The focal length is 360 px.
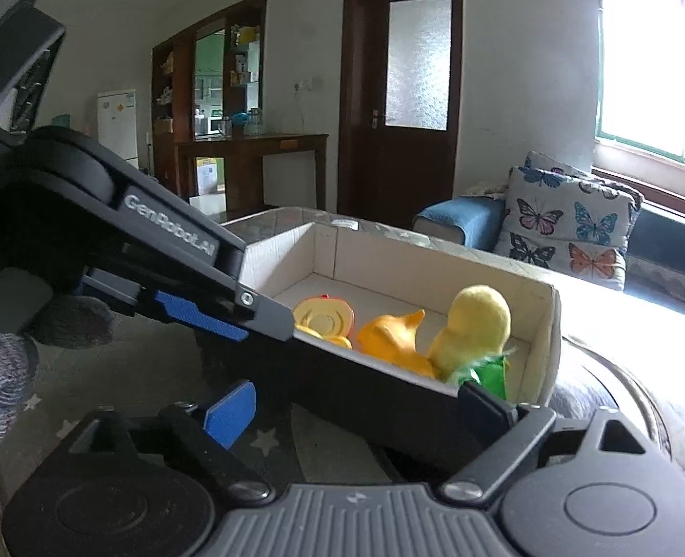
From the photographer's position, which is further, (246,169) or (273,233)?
(246,169)

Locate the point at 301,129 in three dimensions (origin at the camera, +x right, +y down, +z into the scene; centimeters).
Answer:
(-30.5, -109.7, 249.6)

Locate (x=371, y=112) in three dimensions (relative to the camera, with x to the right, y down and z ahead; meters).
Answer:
(0.196, -1.189, 2.390)

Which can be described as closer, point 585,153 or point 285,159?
point 585,153

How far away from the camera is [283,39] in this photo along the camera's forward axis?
7.699 ft

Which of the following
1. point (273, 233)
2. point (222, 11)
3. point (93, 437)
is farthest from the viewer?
point (222, 11)

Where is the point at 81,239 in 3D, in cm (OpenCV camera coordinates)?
(-7.6, -1.3, 8.6)

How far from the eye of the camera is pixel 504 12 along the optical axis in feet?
4.67

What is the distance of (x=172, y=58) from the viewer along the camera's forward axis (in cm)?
320.5

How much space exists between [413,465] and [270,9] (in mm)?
3197

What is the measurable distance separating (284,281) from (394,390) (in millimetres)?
227

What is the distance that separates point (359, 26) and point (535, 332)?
2486 mm

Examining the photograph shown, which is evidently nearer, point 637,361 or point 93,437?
point 93,437

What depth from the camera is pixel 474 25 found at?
1.55 m

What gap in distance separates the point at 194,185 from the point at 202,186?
4.37 inches

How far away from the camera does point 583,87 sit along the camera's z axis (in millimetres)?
1346

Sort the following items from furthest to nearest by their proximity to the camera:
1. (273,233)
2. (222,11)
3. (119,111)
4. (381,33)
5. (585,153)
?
(119,111) > (222,11) > (381,33) > (585,153) > (273,233)

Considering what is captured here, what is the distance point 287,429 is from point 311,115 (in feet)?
8.34

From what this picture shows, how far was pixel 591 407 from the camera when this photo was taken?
0.767 ft

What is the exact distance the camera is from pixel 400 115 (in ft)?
7.65

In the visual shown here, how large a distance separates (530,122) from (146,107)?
4.10m

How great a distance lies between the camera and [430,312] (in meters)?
0.36

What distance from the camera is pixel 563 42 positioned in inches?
51.62
